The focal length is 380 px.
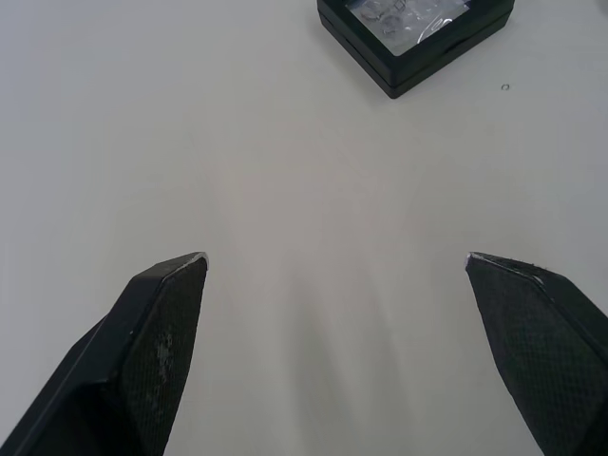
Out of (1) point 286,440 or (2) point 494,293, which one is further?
(1) point 286,440

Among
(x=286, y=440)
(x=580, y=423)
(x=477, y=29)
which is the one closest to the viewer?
(x=580, y=423)

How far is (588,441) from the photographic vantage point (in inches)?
2.37

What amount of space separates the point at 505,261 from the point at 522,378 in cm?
2.5

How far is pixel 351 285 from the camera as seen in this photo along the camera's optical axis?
16.2 centimetres

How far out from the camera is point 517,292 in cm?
7.7

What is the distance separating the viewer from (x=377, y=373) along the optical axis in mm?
147

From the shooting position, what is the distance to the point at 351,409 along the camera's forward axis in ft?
0.476

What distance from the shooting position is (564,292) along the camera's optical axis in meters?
0.068

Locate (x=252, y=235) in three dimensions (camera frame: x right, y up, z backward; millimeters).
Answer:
(-25, -4, -179)

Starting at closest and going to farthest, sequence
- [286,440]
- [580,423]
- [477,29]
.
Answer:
[580,423] < [286,440] < [477,29]

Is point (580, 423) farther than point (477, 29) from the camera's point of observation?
No

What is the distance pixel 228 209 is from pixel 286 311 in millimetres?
59

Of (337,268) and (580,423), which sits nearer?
(580,423)

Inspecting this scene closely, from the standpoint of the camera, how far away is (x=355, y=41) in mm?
187

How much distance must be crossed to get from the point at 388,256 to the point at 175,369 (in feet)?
0.356

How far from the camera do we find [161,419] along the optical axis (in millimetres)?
66

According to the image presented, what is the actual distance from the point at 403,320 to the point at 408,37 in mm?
140

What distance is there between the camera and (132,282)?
2.85 inches

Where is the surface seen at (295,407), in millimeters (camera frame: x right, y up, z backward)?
(-4, -72, -149)

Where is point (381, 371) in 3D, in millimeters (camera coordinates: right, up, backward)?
(30, -57, -147)

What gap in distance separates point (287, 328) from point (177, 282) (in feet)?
0.301

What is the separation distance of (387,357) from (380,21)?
0.547 ft
